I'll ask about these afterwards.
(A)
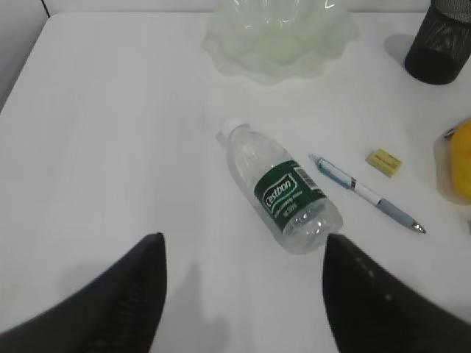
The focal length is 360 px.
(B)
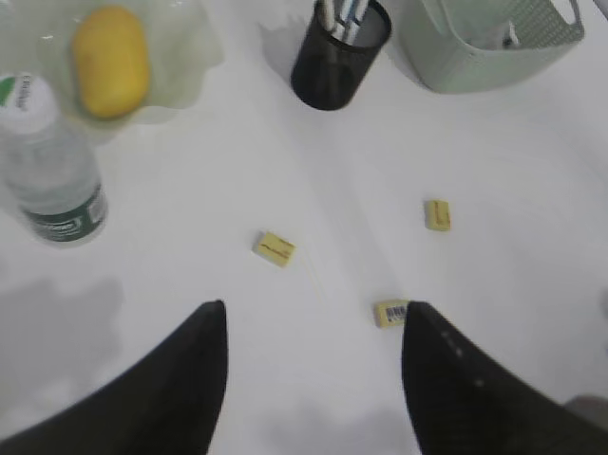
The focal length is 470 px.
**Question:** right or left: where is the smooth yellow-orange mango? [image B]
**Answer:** Left.

